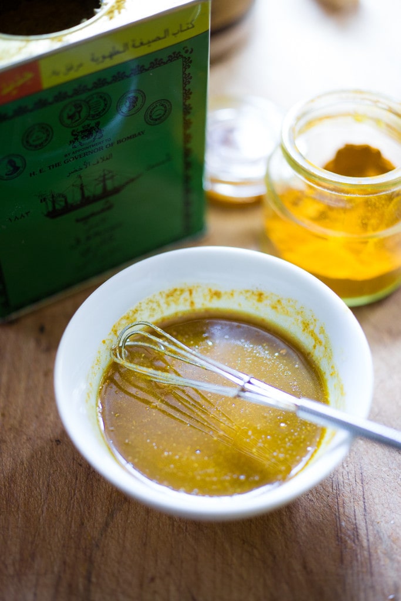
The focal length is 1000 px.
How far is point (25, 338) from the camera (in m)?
0.467
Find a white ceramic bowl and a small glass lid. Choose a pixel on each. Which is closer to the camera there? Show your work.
White ceramic bowl: at (234, 290), depth ≈ 44.6 cm
Small glass lid: at (239, 147), depth ≈ 53.4 cm
Comparison: 44.6 < 53.4
Closer to the camera: white ceramic bowl
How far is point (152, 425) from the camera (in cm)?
41.5
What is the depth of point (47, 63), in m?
0.384
